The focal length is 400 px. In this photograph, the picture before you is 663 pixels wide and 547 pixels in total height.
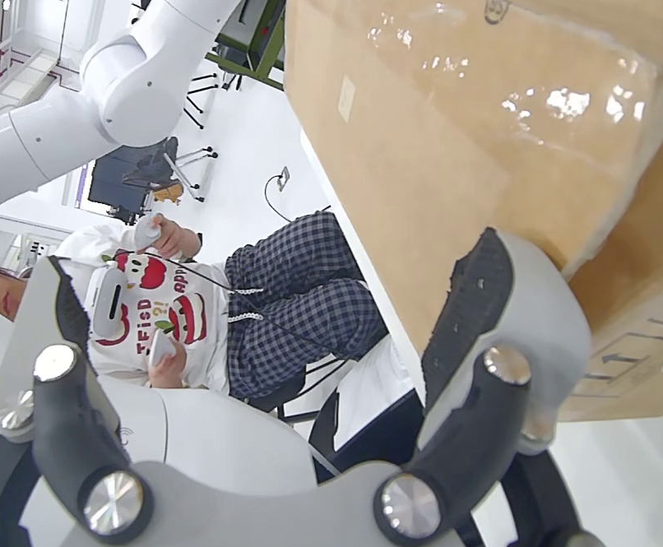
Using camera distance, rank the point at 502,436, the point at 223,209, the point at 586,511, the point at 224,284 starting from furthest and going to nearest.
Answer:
the point at 223,209
the point at 224,284
the point at 586,511
the point at 502,436

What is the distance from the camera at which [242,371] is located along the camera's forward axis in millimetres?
920

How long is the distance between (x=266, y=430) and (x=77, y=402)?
0.405m

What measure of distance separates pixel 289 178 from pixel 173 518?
2.152 m

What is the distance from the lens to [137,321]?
2.755ft

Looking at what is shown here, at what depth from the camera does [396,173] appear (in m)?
0.165

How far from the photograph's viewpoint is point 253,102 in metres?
2.955

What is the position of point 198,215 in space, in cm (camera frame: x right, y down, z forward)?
(-135.5, -55.8, 377.9)

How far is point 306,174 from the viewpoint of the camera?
1.933 meters

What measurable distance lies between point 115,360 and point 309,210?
1.165 metres

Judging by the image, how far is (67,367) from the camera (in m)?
0.072

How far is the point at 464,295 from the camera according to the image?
97mm

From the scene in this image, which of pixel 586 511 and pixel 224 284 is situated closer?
pixel 586 511

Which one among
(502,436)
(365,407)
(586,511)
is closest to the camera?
(502,436)

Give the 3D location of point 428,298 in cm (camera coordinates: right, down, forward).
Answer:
(3.3, 0.9, 14.9)

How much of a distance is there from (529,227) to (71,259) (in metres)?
1.014

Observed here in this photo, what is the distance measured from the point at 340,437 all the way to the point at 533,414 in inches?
31.95

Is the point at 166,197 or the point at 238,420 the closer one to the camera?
the point at 238,420

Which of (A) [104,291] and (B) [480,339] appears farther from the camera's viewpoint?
(A) [104,291]

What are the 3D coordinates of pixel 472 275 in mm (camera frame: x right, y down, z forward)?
(32, 1, 98)

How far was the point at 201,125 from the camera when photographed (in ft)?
13.290

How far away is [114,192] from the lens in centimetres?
359.1

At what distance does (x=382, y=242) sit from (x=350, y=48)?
103 millimetres
